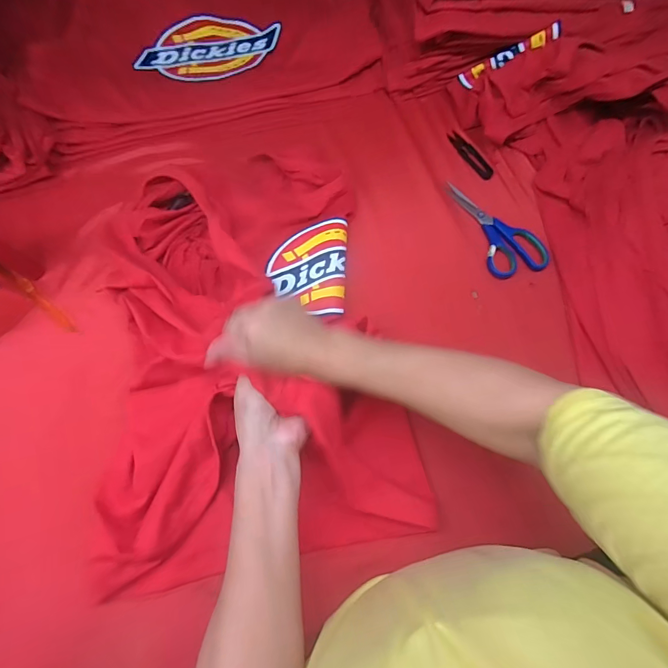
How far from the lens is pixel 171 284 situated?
0.451 metres

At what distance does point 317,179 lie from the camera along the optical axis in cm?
51.0

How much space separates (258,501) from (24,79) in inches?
25.77

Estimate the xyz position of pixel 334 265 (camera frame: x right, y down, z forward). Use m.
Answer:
(0.001, -0.087, 0.460)

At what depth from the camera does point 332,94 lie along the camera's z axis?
22.46 inches

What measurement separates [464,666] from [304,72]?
0.715m

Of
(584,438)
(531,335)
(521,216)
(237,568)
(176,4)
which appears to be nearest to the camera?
(584,438)

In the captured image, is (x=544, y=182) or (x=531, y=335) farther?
(x=544, y=182)

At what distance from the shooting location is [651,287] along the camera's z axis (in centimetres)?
43.6

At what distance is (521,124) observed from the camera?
0.522m

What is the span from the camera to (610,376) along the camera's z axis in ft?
1.437

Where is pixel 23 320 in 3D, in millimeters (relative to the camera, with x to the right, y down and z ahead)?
(-407, -17, 473)

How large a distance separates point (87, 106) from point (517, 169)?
644 millimetres

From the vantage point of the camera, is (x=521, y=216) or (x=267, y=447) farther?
(x=521, y=216)

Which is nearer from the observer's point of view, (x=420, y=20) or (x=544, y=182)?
(x=420, y=20)

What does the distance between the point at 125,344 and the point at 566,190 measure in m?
0.631

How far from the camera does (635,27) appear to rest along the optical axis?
0.490 metres

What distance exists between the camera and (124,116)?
1.796 feet

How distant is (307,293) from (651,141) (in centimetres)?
49.8

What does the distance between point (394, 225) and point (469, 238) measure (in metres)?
0.107

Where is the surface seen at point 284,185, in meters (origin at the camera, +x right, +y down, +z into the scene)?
(-0.069, -0.207, 0.500)

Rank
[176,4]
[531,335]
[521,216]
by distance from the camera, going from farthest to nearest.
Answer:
[176,4]
[521,216]
[531,335]

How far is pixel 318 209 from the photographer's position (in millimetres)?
493
